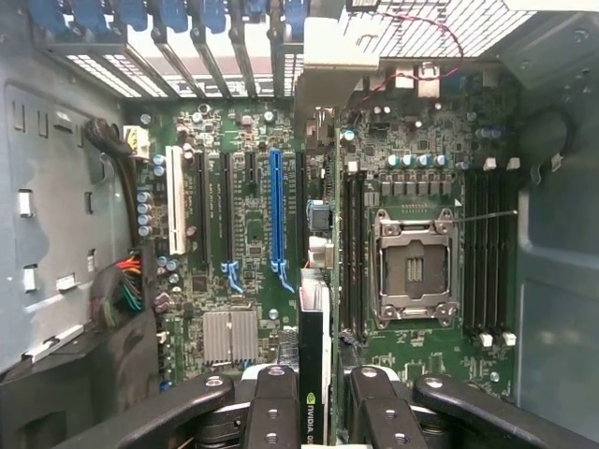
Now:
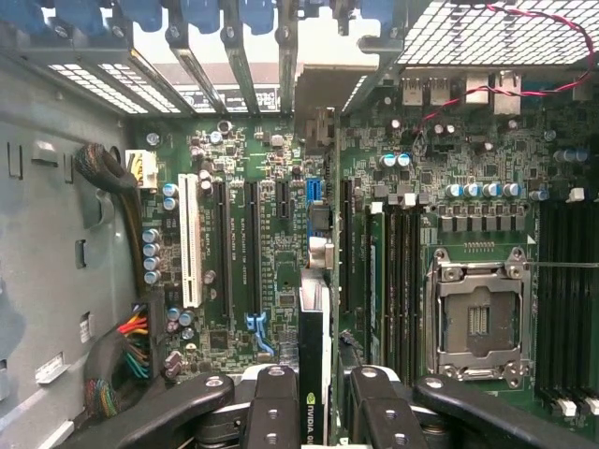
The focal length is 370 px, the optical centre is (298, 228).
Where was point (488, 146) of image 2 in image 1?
[417, 124]
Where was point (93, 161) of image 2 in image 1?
[98, 130]
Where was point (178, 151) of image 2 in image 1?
[166, 128]
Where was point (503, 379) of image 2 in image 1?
[434, 318]
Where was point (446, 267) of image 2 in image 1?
[386, 224]
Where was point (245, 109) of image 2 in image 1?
[220, 95]
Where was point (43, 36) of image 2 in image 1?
[64, 34]
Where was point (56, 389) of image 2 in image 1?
[70, 298]
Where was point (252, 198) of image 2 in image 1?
[225, 166]
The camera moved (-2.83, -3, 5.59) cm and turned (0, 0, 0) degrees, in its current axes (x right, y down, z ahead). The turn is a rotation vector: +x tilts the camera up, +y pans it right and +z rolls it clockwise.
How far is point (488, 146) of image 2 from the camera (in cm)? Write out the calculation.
In image 1: (417, 124)
Lens distortion: small
With the camera's turn undone = (417, 124) rotated by (0, 0, 0) degrees = (417, 124)
Shift in x = 417 - 488 = -71 px
Pixels from centre = 417 - 298 = 119 px
Depth = (focal length * move right - pixels from centre * move ahead) / shift = (370 * (-2.83) - 119 * 5.59) / (-71) = (-1047.1 - 665.21) / (-71) = -1712.31 / (-71) = 24.1 cm
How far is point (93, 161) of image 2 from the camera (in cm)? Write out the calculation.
In image 1: (98, 130)
Lens distortion: small
With the camera's turn undone = (98, 130) rotated by (0, 0, 0) degrees = (98, 130)
Shift in y = 130 - 161 = -31 px
Pixels from centre = 130 - 228 = -98 px
Depth = (focal length * move down - pixels from centre * move ahead) / shift = (370 * (-3) - (-98) * 5.59) / (-31) = (-1110 - (-547.82)) / (-31) = -562.18 / (-31) = 18.1 cm
